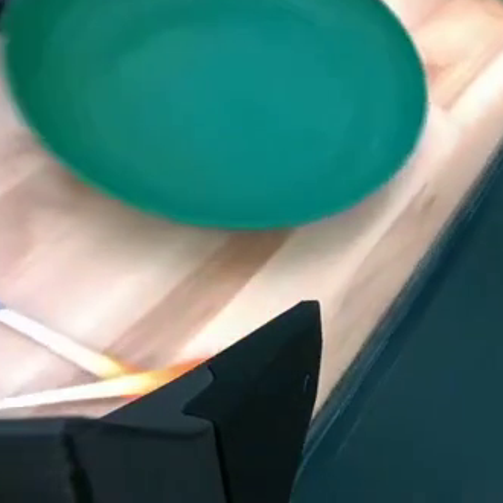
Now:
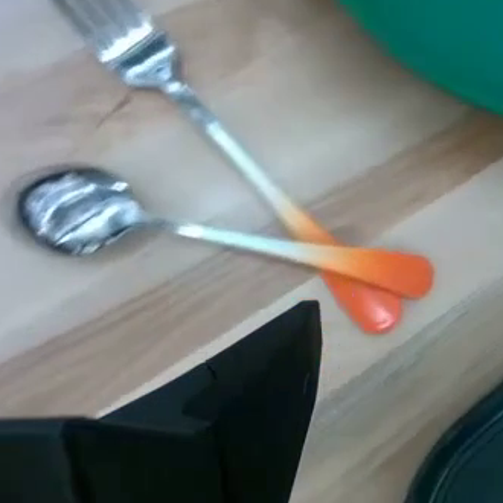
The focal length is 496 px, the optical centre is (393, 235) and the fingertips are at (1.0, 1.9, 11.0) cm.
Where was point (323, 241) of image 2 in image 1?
[129, 373]
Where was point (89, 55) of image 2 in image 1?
out of view
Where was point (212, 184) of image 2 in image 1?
[13, 360]
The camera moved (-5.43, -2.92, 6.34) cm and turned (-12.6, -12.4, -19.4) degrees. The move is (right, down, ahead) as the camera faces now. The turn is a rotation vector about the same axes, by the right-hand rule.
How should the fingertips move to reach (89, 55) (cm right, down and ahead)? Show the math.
Match in image 1: out of view, so can't triangulate
Estimated depth ≈ 22.2 cm
Right of the camera ≈ -13.8 cm
Down from the camera ≈ -8.2 cm
Offset = (right, down, depth) − fingertips = (-13.8, -8.2, 22.2) − (1.0, 1.9, 11.0) = (-14.8, -10.1, 11.2) cm
Between the fingers? no
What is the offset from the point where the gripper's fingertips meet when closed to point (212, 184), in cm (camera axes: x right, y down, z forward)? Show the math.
Match in image 1: (13, 360)
Lens distortion: too large to triangulate
Estimated depth ≈ 22.2 cm
Right of the camera = (x − centre x) × depth / focal length = (212 − 393) × 22.2 / 496 = -8.1 cm
Down from the camera = (y − centre y) × depth / focal length = (184 − 235) × 22.2 / 496 = -2.3 cm
Offset = (right, down, depth) − fingertips = (-8.1, -2.3, 22.2) − (1.0, 1.9, 11.0) = (-9.1, -4.2, 11.2) cm
Between the fingers? no
